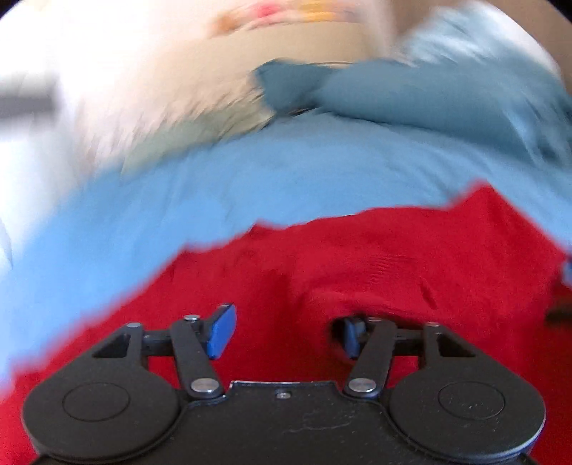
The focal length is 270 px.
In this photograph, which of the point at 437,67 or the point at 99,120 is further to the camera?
the point at 99,120

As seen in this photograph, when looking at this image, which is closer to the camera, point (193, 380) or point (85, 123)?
point (193, 380)

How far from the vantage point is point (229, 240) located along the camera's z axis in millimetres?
260

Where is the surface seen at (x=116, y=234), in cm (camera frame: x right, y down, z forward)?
(-26.5, -2.4, 36.1)

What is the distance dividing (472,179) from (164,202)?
492 millimetres

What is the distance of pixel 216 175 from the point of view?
502 mm

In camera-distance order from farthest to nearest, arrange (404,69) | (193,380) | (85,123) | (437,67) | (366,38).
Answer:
1. (366,38)
2. (85,123)
3. (404,69)
4. (437,67)
5. (193,380)

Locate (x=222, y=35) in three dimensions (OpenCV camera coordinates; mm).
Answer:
(-355, -1235, 1137)

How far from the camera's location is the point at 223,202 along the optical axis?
367 mm

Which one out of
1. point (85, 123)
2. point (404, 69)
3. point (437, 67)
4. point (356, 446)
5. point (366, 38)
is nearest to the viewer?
point (356, 446)

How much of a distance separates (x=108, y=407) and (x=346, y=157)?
1.514 ft

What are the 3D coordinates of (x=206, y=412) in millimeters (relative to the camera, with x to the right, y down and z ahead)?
(-18, 38, 52)

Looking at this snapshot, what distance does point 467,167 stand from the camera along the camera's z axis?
313 millimetres

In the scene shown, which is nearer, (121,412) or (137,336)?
(121,412)

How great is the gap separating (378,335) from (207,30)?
5.622ft

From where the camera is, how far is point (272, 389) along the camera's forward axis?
0.06m

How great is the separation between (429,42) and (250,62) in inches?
42.33

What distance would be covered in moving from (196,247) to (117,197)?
47.3 centimetres

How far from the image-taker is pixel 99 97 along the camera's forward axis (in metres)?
1.07

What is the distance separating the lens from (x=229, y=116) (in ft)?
3.09

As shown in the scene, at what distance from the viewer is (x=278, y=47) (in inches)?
47.03

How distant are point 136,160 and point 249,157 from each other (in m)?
0.61

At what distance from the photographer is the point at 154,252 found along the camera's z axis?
0.28m
